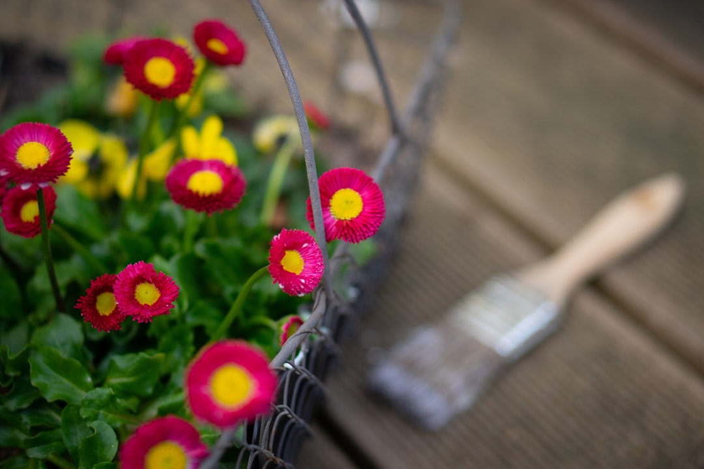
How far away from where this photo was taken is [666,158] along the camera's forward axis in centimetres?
75

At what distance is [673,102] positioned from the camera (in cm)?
82

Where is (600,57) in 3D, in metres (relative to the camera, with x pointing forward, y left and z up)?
(0.89, -0.40, 0.29)

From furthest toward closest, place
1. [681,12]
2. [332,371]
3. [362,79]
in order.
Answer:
[681,12]
[362,79]
[332,371]

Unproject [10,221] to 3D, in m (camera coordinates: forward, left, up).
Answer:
(0.32, 0.20, 0.01)

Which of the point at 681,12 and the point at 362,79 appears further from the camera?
the point at 681,12

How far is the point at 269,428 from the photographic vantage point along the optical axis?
312 mm

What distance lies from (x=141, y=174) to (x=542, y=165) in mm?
515

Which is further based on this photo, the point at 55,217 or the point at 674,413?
the point at 674,413

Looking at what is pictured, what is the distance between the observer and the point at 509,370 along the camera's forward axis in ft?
1.77

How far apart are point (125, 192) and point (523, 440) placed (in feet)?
1.33

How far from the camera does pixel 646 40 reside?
35.1 inches

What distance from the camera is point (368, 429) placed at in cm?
48

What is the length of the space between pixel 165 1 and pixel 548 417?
30.9 inches

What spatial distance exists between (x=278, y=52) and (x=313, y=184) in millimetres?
73

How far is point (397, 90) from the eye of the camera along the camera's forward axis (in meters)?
0.78

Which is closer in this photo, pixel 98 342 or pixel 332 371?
pixel 98 342

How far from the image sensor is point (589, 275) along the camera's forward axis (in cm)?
61

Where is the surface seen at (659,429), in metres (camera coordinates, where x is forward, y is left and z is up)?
(0.50, -0.28, -0.18)

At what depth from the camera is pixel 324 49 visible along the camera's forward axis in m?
0.84

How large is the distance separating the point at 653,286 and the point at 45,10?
88cm

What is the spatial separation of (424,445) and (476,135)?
17.3 inches

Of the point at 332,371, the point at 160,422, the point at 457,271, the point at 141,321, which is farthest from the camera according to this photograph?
the point at 457,271
